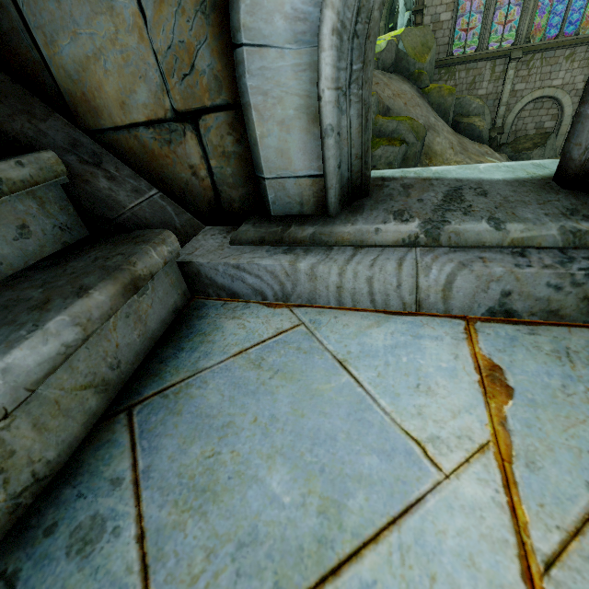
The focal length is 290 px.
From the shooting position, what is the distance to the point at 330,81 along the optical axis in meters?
0.79

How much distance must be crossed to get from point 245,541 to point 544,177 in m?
1.39

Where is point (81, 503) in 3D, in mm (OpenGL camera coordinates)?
(-408, -401, -564)

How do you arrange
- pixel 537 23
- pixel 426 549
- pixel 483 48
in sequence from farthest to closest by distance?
pixel 537 23 → pixel 483 48 → pixel 426 549

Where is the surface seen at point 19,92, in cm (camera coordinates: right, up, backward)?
(-96, 71, -103)

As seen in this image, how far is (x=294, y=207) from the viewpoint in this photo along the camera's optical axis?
1.07 meters

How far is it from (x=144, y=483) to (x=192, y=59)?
1149 mm

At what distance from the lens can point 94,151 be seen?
108 centimetres

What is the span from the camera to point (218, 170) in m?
1.11

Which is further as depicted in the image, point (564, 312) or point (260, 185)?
point (260, 185)

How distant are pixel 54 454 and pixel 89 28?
123 centimetres

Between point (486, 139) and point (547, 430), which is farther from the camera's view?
point (486, 139)

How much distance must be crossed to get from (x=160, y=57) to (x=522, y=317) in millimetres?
1316

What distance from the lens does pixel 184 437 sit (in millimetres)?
644

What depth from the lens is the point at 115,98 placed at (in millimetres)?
1050

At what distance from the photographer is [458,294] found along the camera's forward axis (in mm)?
788

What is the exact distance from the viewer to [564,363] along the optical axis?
2.17ft

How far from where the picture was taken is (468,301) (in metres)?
0.79

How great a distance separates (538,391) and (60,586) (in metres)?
0.94

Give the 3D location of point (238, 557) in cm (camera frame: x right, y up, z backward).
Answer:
(-9, -42, -47)

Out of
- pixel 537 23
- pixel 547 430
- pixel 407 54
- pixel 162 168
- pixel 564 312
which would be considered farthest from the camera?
pixel 537 23

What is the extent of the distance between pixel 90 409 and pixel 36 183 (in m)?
0.68

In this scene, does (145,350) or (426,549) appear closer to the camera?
(426,549)
